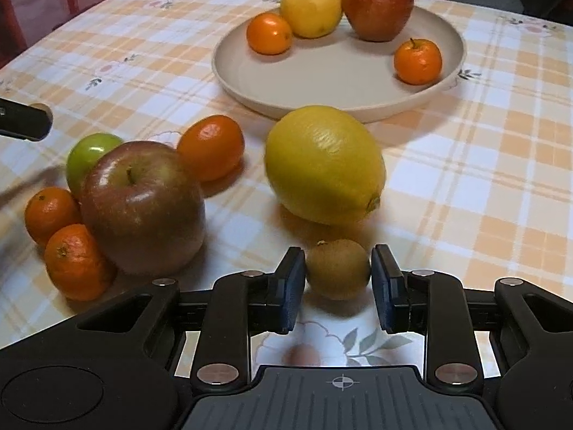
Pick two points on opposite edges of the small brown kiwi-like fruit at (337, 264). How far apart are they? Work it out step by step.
Physical span ≈ 2.2 cm
Edge pixels: (335, 240), (341, 301)
Apparent span = √((341 - 335)² + (301 - 240)²) = 61 px
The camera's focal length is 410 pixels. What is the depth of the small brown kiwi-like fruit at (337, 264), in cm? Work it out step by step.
Distance from the camera = focal length · physical span / apparent span = 410 · 2.2 / 61 = 14.8 cm
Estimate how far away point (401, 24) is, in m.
0.320
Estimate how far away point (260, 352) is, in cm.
15.6
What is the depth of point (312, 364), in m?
0.152
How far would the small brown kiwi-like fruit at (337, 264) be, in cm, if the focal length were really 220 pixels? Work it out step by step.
Distance from the camera = focal length · physical span / apparent span = 220 · 2.2 / 61 = 7.9 cm
